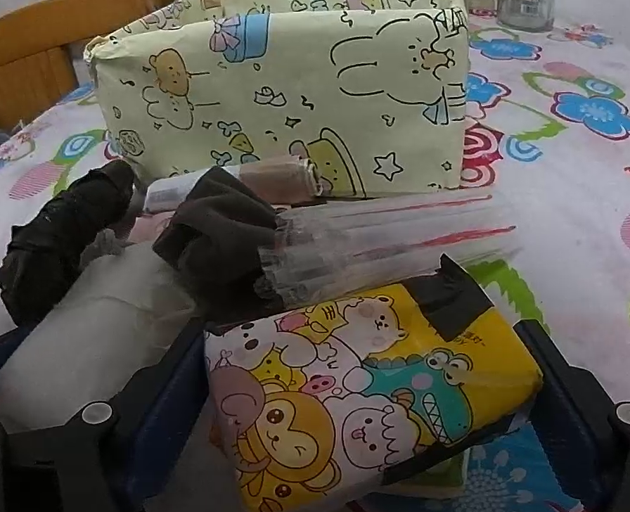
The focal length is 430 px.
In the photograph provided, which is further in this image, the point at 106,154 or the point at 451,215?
the point at 106,154

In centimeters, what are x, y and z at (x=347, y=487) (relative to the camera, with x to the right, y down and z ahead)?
(0.5, 4.7, 7.9)

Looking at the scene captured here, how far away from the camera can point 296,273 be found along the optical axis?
0.136 meters

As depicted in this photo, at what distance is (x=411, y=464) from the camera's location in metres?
0.083

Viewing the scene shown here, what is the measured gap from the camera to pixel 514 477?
0.362 ft

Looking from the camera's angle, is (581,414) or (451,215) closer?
(581,414)

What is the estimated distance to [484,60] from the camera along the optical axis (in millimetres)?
371

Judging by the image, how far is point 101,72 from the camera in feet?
0.638

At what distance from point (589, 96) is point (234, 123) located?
11.46 inches

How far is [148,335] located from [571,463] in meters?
0.131

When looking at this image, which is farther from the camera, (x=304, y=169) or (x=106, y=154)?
(x=106, y=154)

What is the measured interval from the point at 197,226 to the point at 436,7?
0.777 feet

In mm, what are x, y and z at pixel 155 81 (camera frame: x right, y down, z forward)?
(-81, -84, 192)

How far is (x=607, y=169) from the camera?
0.214 metres

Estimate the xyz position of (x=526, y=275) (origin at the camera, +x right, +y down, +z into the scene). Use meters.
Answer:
(0.090, 0.010, 0.169)

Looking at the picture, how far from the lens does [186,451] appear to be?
0.438 ft

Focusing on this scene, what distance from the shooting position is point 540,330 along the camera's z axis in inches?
3.90

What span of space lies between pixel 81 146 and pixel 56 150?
0.112 ft

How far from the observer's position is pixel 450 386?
0.088 meters

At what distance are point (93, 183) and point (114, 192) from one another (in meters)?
0.013

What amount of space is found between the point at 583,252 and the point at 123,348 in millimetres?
194

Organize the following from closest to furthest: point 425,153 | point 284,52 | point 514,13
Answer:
point 284,52 → point 425,153 → point 514,13

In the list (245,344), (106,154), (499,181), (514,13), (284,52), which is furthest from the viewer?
(514,13)
